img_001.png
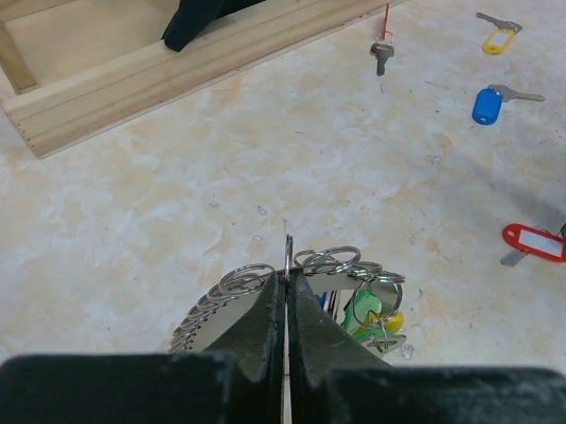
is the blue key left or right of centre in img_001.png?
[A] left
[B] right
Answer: B
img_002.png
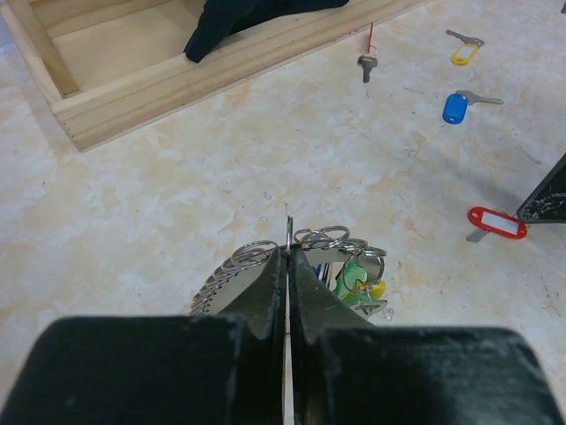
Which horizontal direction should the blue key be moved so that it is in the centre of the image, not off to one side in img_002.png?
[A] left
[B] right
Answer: A
